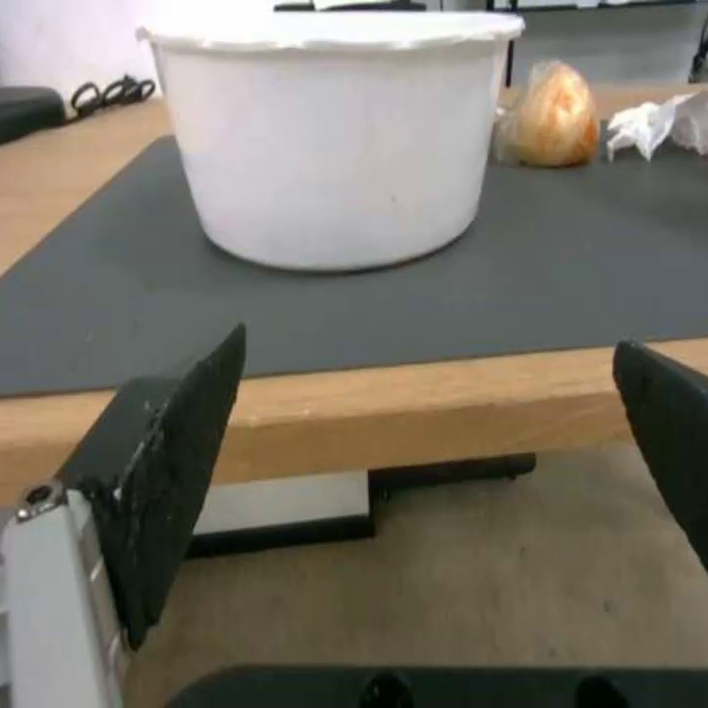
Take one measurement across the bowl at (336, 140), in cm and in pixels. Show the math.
True size ≈ 17.4 cm
Endpoints: (175, 137), (489, 143)
Apparent size = sqrt((489 - 175)^2 + (143 - 137)^2) = 314 px
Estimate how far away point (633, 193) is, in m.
0.361
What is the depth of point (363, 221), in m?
0.245
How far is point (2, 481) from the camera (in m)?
0.184
